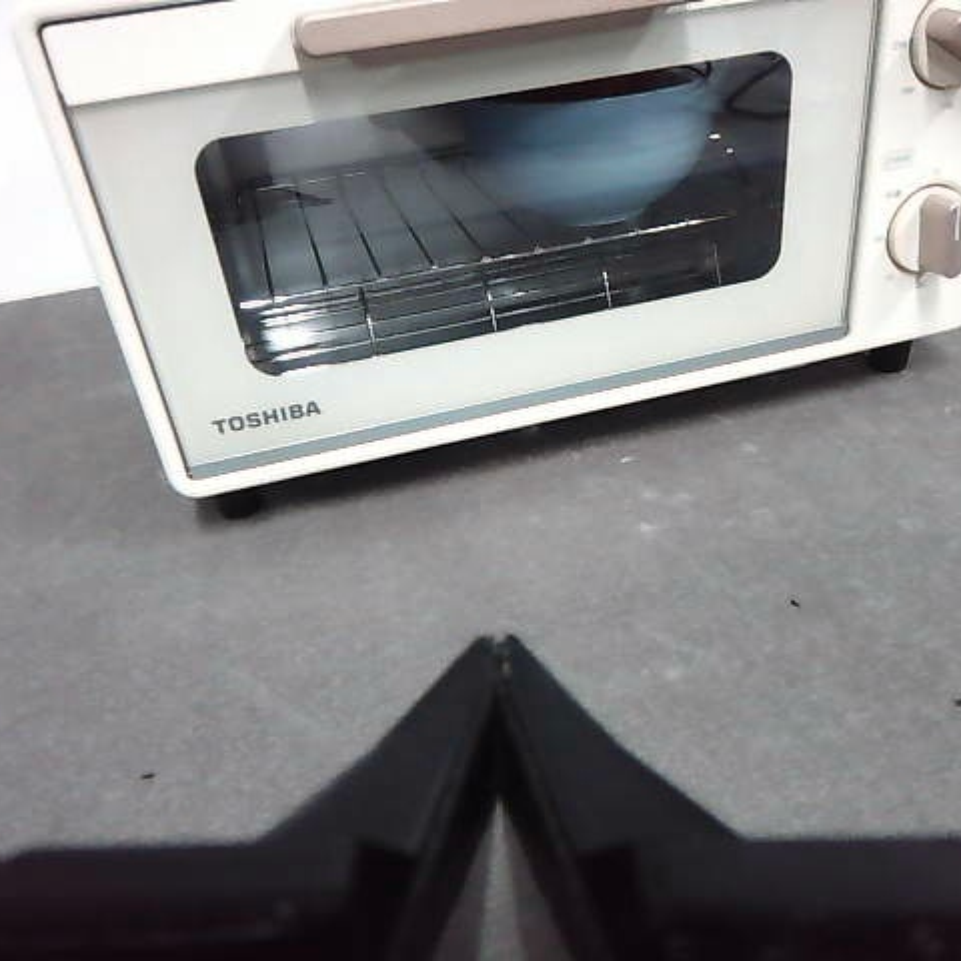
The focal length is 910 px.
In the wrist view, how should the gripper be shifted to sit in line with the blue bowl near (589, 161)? 35 mm to the right, 64 mm up
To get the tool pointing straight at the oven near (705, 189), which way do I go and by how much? 82 mm to the right, 53 mm up
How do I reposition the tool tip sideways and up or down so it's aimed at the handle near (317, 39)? 58 mm to the left, 101 mm up
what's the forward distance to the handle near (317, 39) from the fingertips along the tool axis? ~216 mm
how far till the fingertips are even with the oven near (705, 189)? ~275 mm
